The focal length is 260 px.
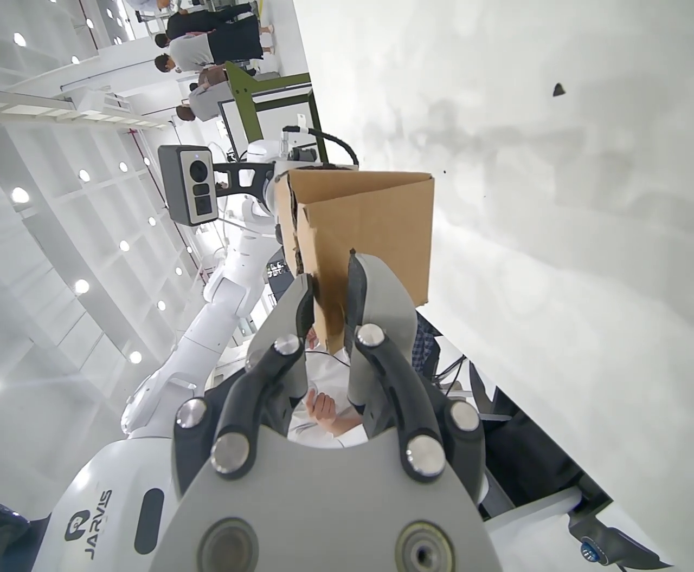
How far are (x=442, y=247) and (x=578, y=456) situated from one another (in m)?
0.252

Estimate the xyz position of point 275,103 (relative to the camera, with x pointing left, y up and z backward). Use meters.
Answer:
(0.249, 0.617, -0.896)

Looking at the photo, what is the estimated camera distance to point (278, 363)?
7.9 cm

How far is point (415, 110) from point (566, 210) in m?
0.191

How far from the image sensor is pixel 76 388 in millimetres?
3319

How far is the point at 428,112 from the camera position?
26.1 centimetres

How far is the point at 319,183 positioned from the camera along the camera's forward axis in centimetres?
13.0

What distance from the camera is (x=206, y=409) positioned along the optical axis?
0.066m

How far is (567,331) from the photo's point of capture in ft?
0.649

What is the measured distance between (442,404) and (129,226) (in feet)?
21.585

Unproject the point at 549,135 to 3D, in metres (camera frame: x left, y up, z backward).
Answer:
(-0.137, 0.094, -0.163)

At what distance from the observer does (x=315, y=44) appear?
44.8cm

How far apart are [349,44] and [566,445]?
54.5 centimetres

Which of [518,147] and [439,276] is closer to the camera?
[518,147]

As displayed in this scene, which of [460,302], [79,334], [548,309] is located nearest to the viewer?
[548,309]

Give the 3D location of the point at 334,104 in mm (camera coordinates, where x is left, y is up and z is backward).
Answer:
(21, 323, -475)

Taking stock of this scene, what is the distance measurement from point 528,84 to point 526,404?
0.995 feet

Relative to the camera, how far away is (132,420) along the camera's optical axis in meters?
0.435

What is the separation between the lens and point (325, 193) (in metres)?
0.131

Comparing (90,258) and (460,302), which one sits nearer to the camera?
(460,302)

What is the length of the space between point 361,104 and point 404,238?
1.084 ft

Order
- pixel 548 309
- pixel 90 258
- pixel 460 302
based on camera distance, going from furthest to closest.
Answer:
pixel 90 258 → pixel 460 302 → pixel 548 309

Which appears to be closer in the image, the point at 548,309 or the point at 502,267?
the point at 548,309
